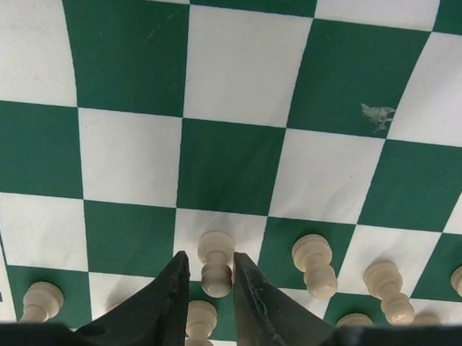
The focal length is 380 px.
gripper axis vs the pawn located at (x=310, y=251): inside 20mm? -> No
